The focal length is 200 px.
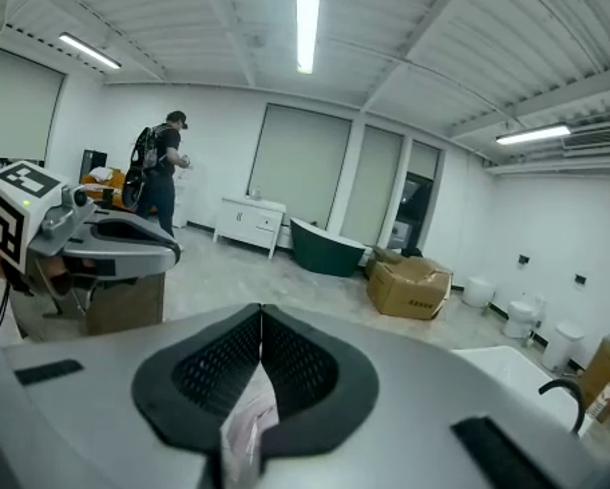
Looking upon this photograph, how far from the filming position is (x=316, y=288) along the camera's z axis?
259.2 centimetres

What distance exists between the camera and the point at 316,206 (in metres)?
3.581

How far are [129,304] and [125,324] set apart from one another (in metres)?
0.090

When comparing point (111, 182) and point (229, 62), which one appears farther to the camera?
point (111, 182)

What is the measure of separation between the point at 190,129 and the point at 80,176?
298.9 cm

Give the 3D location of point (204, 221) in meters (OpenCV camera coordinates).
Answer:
(-1.888, -0.392, 3.465)

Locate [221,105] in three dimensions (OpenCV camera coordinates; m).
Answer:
(-1.457, -2.527, 2.909)

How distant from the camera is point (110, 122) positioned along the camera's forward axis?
267.5 cm

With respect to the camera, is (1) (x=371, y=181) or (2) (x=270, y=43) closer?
(2) (x=270, y=43)

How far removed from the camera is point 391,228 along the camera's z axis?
364.6 centimetres

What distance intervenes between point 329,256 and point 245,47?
311.4 cm

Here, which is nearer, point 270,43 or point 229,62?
point 270,43

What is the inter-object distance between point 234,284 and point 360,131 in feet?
10.273

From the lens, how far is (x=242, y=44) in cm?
166.3

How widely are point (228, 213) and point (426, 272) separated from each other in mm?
2821

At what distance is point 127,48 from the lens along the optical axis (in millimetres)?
1393

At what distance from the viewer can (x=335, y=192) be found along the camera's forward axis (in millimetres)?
3525

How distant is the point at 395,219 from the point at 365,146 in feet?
4.721

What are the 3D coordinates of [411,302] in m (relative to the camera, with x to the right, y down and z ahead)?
(1.262, 0.697, 2.355)

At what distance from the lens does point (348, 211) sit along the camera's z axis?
3607 mm

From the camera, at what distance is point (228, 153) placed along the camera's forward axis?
317.4cm
